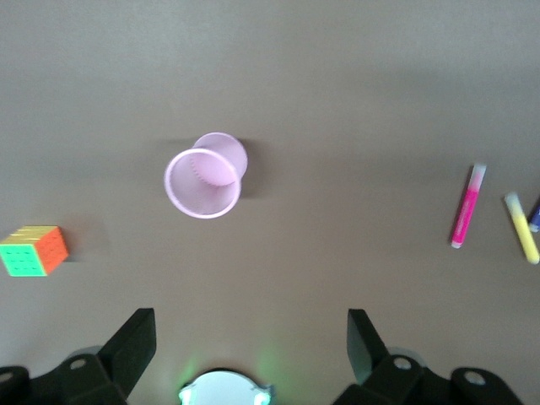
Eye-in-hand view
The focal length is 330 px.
Is a pink cup visible? Answer: yes
dist the spot at pixel (34,127) to the spot at pixel (395,45)? (in m) Answer: around 0.509 meters
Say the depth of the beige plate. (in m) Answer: no beige plate in this image
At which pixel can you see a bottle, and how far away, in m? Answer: no bottle in view
The colour cube is how far from the camera? (in m) Answer: around 0.492 meters
Using depth, how far is the spot at pixel (310,257) from the spot at pixel (391,174)? (in m) Answer: around 0.183 meters
